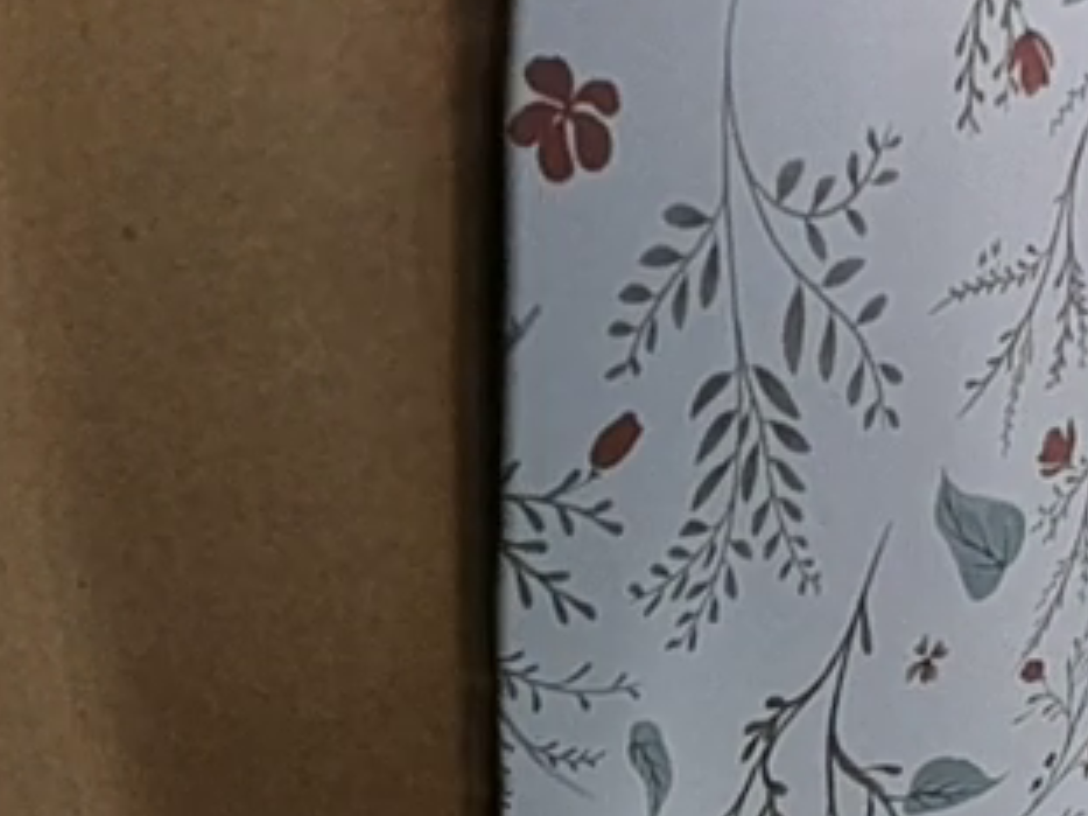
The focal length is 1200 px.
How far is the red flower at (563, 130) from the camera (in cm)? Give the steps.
True span ≈ 1.3 cm
Edge pixels: (549, 176), (577, 85)
Span in pixels = √((577 − 549)² + (176 − 85)²) = 95 px
Depth = focal length × true span ÷ span in pixels = 1200 × 1.3 ÷ 95 = 16.4 cm
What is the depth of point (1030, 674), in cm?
23.6
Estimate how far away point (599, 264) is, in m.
0.17
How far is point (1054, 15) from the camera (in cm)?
18.7
